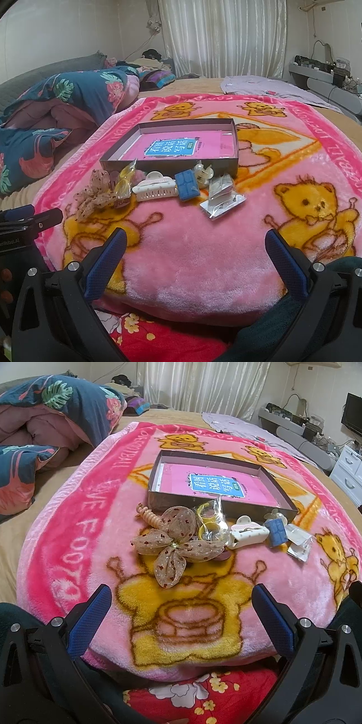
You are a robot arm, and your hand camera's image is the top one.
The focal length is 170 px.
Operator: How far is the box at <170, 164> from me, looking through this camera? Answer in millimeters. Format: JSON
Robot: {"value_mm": 316}
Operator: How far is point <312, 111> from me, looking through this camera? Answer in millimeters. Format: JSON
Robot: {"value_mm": 573}
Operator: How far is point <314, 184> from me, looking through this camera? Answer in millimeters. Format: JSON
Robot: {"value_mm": 253}
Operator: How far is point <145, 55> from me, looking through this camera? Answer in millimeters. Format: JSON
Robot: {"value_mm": 2154}
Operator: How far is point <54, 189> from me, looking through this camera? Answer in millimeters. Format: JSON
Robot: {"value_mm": 372}
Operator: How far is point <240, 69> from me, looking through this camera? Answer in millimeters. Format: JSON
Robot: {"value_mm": 2219}
